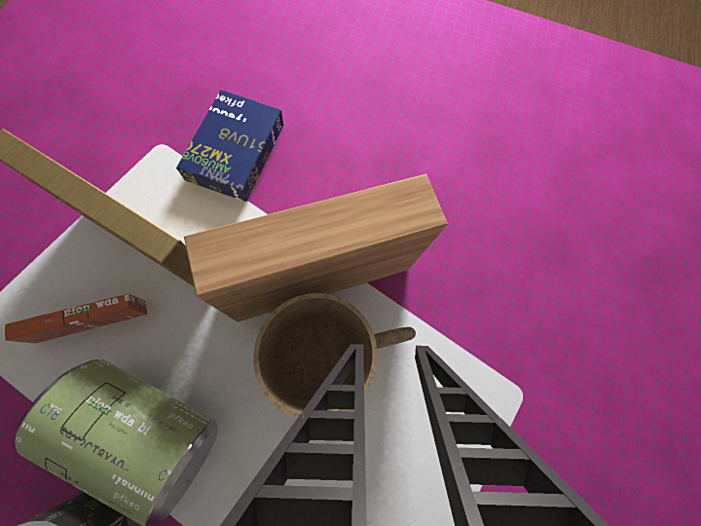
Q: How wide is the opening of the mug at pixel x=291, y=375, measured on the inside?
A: About 7.8 cm.
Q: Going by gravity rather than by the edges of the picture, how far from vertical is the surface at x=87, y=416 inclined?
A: About 71 deg.
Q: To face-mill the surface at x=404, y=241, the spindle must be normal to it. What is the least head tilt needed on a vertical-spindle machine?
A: About 89 deg.
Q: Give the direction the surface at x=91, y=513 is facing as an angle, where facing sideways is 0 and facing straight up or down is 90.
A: About 0 deg.
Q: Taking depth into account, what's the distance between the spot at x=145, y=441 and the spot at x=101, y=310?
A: About 12.0 cm.
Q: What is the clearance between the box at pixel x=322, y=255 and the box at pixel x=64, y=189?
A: About 0.4 cm.
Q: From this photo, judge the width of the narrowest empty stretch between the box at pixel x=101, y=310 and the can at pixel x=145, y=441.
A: About 3.6 cm.
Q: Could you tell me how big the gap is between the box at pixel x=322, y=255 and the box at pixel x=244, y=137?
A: About 7.6 cm.
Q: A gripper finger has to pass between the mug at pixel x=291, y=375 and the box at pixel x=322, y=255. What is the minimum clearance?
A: About 1.2 cm.
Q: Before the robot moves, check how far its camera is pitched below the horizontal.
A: About 72 deg.
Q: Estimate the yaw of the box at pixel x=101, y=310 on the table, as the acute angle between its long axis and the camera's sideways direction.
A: About 17 deg.
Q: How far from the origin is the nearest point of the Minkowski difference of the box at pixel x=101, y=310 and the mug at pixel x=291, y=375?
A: About 11.9 cm.
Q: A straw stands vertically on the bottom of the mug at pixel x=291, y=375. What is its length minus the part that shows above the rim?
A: About 8.0 cm.
